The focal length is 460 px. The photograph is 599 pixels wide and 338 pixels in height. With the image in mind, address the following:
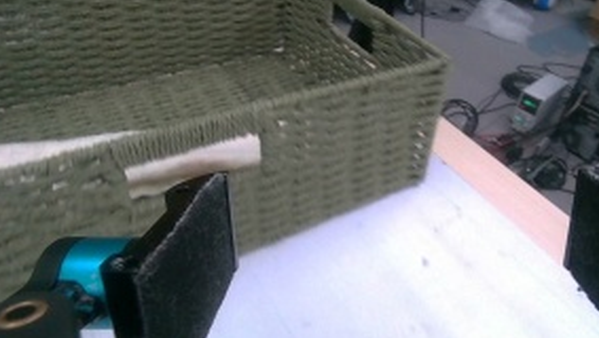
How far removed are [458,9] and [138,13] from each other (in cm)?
235.0

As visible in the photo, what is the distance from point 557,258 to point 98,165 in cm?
33.4

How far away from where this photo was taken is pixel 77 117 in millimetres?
455

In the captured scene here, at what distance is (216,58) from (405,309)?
0.35 metres

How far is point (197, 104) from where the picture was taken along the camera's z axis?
0.48 metres

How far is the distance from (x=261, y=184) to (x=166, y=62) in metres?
0.25

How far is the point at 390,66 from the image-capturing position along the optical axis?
38.9 centimetres

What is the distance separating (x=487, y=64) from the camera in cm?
200.6

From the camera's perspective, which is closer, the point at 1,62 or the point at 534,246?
the point at 534,246

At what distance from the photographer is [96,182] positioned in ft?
0.84

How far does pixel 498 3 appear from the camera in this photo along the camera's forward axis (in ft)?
7.82

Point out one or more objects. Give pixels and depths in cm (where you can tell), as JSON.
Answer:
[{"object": "cloth", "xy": [187, 157]}, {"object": "mat", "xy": [403, 317], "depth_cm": 30.2}, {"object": "basket", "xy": [223, 87], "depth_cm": 50.5}]

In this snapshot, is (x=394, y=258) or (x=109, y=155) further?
(x=394, y=258)

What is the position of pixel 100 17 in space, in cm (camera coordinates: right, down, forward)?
(-18.0, -13.8, 44.7)

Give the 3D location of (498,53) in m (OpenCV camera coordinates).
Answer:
(0.939, -0.546, 2.089)

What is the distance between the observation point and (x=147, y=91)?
49.1cm

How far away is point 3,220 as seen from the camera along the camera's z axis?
0.25 metres

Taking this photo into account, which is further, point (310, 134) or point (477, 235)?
point (477, 235)
